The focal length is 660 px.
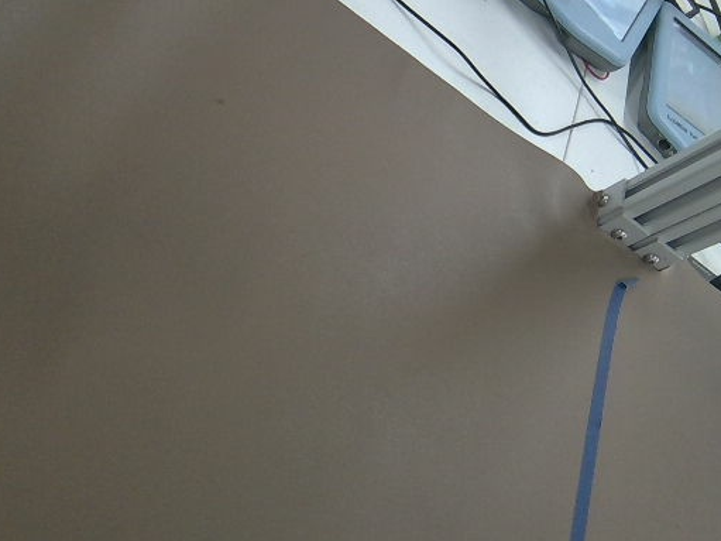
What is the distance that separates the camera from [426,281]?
0.36 metres

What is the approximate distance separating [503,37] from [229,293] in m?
0.47

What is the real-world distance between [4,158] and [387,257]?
185 millimetres

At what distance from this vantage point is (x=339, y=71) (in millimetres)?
387

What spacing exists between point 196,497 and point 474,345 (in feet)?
0.56

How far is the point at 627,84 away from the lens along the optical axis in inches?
28.97

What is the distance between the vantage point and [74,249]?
281 millimetres

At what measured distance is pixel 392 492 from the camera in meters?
0.31

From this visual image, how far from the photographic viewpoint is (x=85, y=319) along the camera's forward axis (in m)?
0.27

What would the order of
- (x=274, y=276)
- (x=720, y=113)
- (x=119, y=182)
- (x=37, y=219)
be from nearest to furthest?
(x=37, y=219), (x=119, y=182), (x=274, y=276), (x=720, y=113)

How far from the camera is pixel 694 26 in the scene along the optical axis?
2.602 ft

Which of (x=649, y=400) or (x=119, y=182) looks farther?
(x=649, y=400)

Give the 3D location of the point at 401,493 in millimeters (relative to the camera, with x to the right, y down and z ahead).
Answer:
(19, 106, 312)

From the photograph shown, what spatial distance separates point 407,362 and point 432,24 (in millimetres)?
388

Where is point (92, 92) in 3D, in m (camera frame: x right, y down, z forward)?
(-0.124, -0.082, 0.308)

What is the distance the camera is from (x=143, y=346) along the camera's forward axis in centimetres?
28.0

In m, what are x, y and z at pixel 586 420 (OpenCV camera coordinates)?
(0.134, 0.089, 0.386)

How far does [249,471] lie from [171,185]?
5.31 inches

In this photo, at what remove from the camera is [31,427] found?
251 mm

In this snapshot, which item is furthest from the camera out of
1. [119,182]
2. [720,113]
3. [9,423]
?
[720,113]

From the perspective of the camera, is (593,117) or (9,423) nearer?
(9,423)

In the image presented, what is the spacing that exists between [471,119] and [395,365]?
184 millimetres

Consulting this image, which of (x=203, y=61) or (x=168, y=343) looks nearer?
(x=168, y=343)
